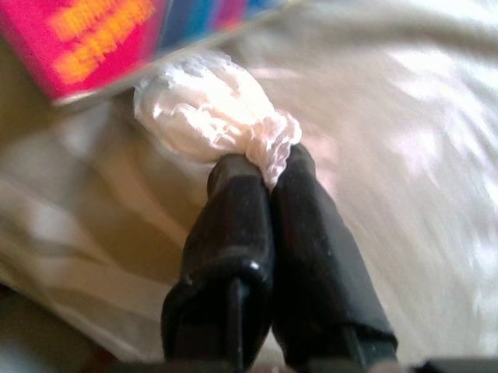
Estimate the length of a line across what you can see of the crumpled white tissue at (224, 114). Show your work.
Physical size ≈ 3.4 cm
Edge pixels: (187, 155), (256, 80)
Size in the image = √((256 - 187)² + (155 - 80)²) = 102 px
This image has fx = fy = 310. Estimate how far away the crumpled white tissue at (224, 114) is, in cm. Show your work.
Distance = focal length · physical size / size in the image = 310 · 3.4 / 102 = 10.3 cm
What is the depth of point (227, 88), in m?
0.101
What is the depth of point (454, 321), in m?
0.137
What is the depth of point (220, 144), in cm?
9.5
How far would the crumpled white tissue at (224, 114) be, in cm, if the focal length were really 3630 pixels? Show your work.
Distance = focal length · physical size / size in the image = 3630 · 3.4 / 102 = 121.0 cm
